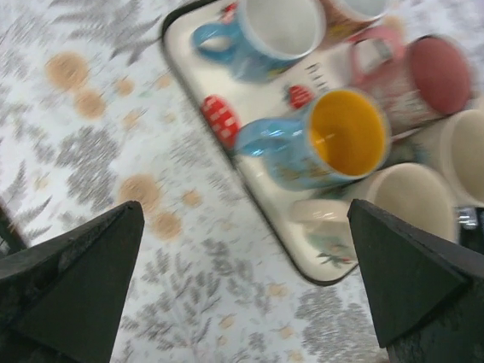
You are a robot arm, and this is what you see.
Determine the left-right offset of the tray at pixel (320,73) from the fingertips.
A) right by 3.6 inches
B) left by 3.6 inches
A) right by 3.6 inches

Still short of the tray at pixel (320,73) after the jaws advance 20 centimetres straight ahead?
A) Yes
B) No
A) Yes

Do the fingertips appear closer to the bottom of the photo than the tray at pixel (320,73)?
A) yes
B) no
A) yes

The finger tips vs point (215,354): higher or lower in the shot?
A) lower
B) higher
B) higher

